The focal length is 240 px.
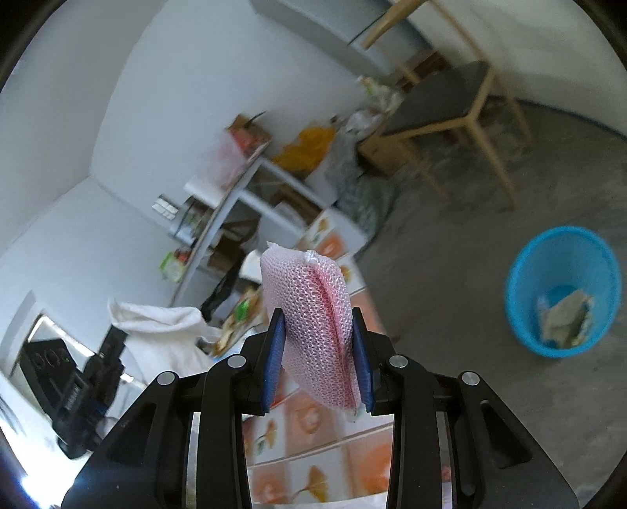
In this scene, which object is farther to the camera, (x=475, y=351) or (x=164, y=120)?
(x=164, y=120)

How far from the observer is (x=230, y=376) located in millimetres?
66

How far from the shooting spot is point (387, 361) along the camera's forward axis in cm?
7.4

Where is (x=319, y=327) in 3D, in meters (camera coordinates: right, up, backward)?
(0.000, -0.029, -0.097)

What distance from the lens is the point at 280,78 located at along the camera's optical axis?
1.623 metres

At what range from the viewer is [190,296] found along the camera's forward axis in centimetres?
191.6

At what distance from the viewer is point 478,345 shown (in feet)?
1.727

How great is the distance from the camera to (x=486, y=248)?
65.3cm

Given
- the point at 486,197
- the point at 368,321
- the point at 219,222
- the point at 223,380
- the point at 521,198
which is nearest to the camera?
the point at 223,380

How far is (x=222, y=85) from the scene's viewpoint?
5.308 feet

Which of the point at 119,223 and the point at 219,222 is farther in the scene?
the point at 119,223

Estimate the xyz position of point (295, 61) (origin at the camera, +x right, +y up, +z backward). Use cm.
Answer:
(-21.1, 166.0, -153.6)

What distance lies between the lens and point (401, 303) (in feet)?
2.766

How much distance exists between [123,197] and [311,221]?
244.9 centimetres

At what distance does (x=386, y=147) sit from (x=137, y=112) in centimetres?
246.3

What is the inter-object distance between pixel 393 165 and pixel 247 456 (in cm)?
151.3

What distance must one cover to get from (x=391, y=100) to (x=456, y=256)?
1.162 metres

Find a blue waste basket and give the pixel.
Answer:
[564, 289]
